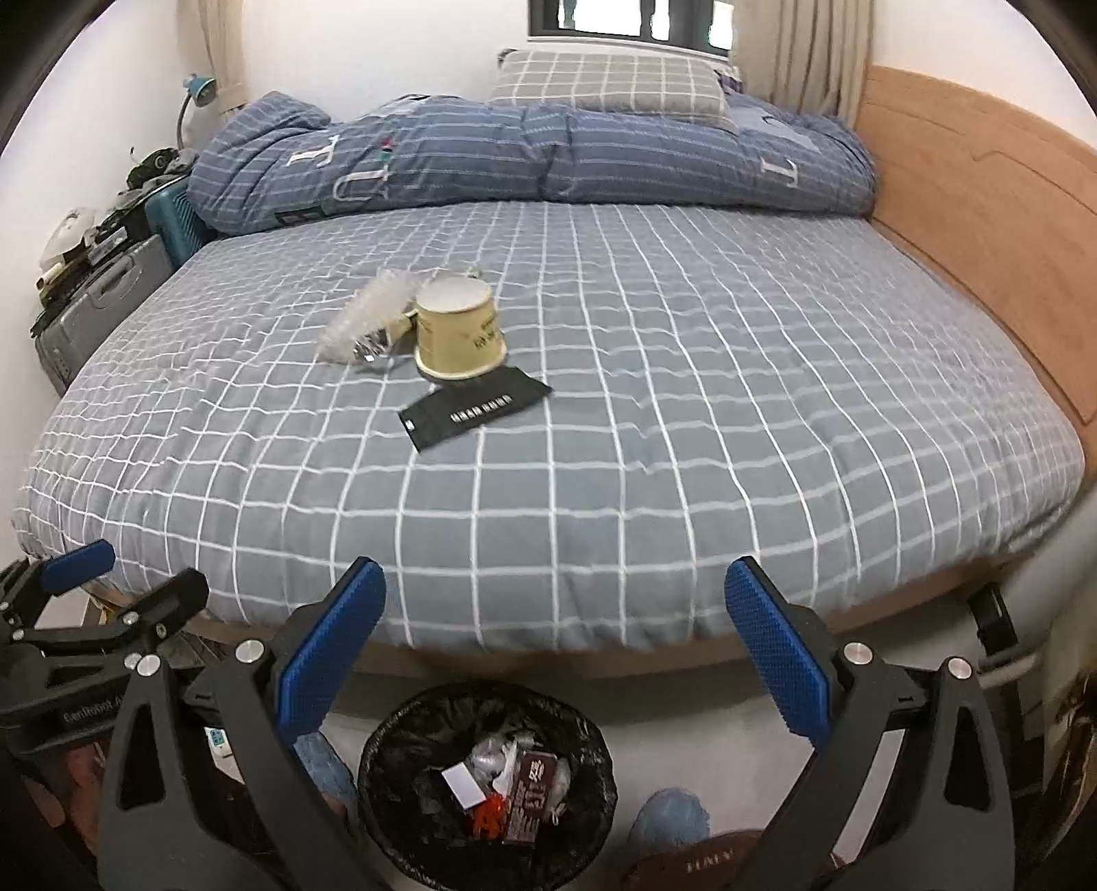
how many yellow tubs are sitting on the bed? there's just one yellow tub on the bed.
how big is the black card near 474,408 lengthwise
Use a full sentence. The longest side of the black card near 474,408 is approximately 115 mm.
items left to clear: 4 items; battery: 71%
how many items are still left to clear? there are 4 items left to clear.
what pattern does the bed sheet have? a white grid on grey-blue
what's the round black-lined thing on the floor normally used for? it's used for throwing away rubbish.
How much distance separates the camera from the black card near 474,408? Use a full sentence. The estimated depth of the black card near 474,408 from the camera is 327 mm.
